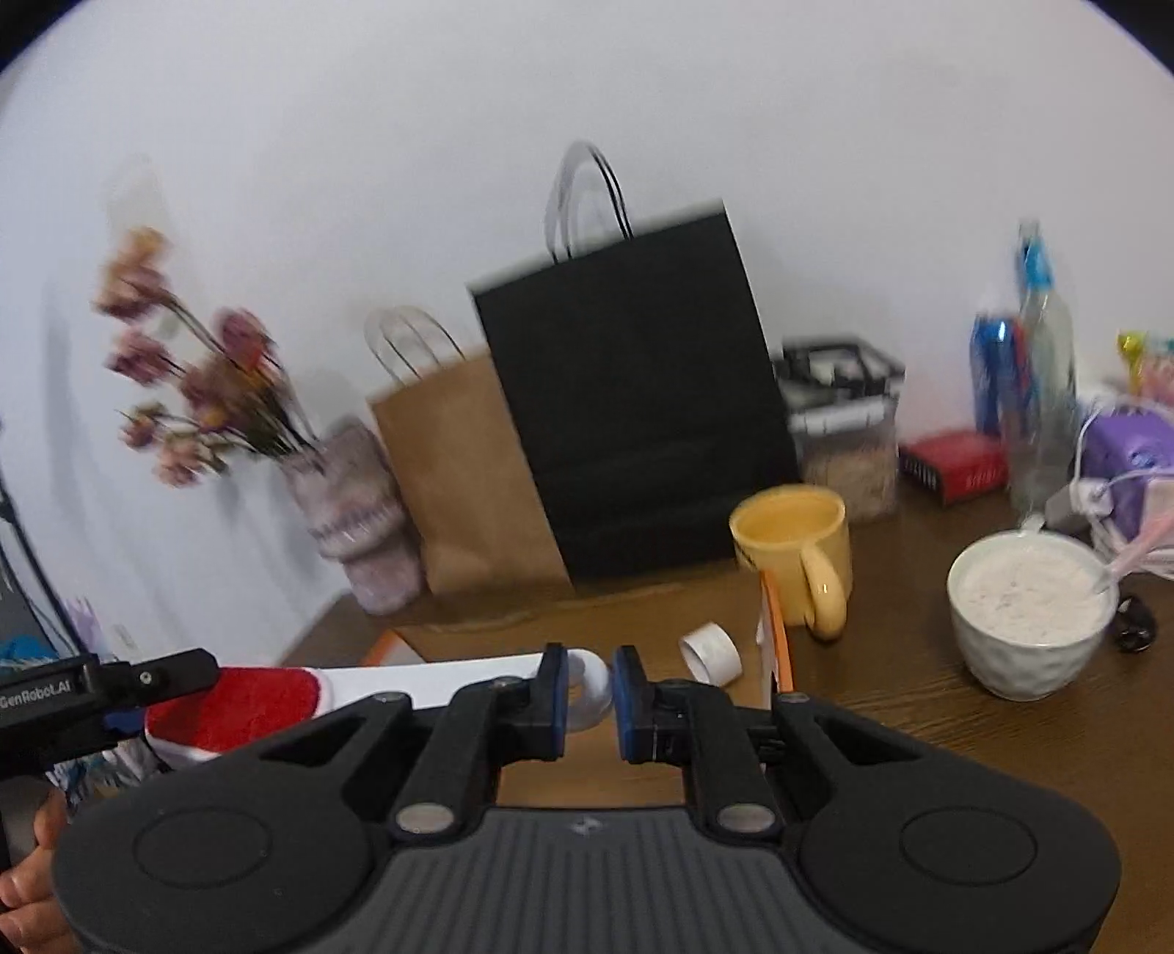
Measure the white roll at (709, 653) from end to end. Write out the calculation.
Real span ~ 4.5 cm
Endpoints: (697, 629), (726, 686)
Span in pixels = sqrt((726 - 697)**2 + (686 - 629)**2) = 64 px
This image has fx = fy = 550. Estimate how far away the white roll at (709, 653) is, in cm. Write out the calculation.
Depth = focal length * real span / span in pixels = 550 * 4.5 / 64 = 38.7 cm
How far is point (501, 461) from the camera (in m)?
0.591
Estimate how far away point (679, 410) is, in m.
0.485
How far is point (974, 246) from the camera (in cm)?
42.5
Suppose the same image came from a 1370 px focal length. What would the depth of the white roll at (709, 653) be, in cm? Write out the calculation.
Depth = focal length * real span / span in pixels = 1370 * 4.5 / 64 = 96.3 cm
